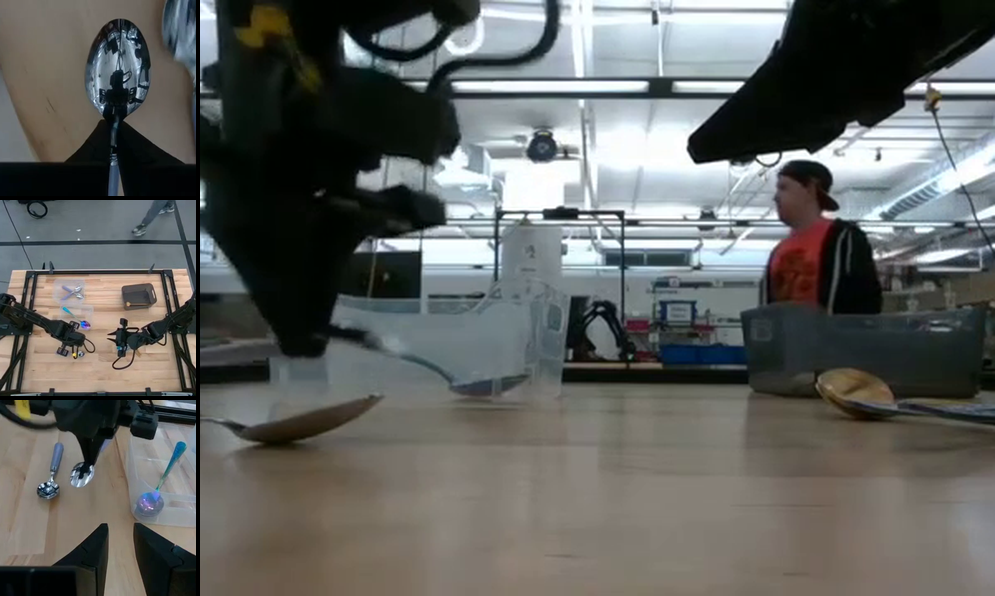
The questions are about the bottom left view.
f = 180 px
Question: What's the horizontal offset of the teal spoon at 162,481 from the tool tip in this view? Report lengths in centimetres. Digits only. Positive means right.
Answer: +10.0

Question: How much more forward travel do the fingers need to be level with the teal spoon at 162,481? Report lengths in centimetres. Digits only.
Answer: 24.3

